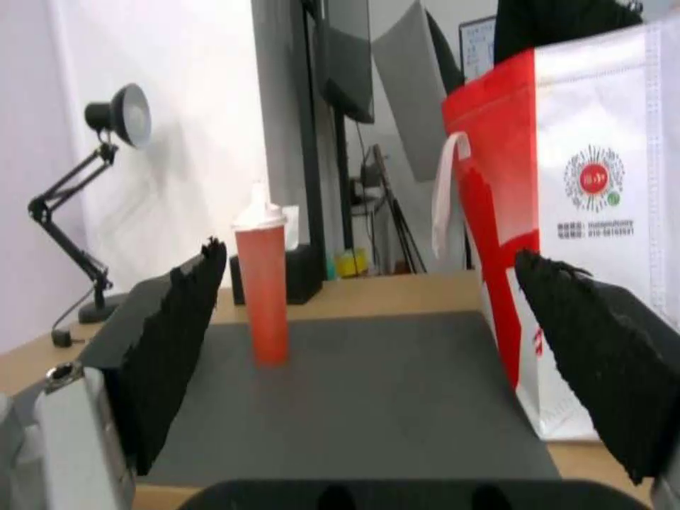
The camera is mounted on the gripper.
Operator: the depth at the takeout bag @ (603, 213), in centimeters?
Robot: 31.3 centimeters
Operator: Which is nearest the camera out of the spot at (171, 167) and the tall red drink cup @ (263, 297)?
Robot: The tall red drink cup @ (263, 297)
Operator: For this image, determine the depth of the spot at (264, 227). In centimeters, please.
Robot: 51.7 centimeters
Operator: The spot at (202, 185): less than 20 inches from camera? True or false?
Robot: False
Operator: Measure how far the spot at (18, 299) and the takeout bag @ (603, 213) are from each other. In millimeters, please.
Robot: 1474 millimeters
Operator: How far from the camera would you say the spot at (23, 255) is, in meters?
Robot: 1.077 meters
